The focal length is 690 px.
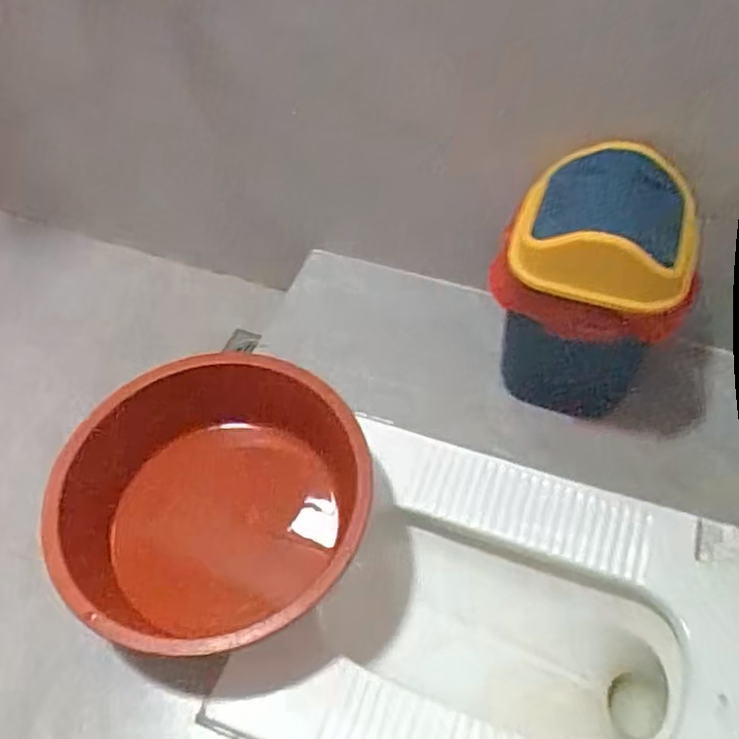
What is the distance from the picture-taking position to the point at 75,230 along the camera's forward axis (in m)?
1.46

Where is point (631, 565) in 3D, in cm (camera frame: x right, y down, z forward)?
(33.4, 25.1, 88.2)

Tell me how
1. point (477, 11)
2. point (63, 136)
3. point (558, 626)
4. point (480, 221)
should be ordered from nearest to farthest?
point (477, 11) < point (558, 626) < point (480, 221) < point (63, 136)

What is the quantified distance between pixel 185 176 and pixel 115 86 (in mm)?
188

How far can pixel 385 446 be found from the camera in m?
1.02

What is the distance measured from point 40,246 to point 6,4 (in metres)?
0.53

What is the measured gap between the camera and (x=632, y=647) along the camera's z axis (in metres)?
0.95

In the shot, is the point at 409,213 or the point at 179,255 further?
the point at 179,255

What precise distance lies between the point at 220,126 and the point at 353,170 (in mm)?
231

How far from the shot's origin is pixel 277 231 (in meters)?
1.32

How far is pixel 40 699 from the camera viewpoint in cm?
91.6

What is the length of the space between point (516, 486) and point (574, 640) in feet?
0.70

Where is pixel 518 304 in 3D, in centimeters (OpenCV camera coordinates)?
(19.3, -8.4, 89.9)

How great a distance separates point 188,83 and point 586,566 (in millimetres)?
914

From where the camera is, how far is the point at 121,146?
1.28m

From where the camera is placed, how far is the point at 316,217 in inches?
50.33

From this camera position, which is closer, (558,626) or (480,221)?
(558,626)

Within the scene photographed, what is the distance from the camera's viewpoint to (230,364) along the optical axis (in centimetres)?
95.0

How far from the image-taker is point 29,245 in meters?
1.49

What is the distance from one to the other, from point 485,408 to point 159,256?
75.0 centimetres

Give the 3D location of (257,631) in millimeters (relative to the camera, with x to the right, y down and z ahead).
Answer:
(-120, 281, 742)

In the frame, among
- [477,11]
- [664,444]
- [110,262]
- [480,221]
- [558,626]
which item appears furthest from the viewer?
[110,262]

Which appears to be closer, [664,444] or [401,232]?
[664,444]
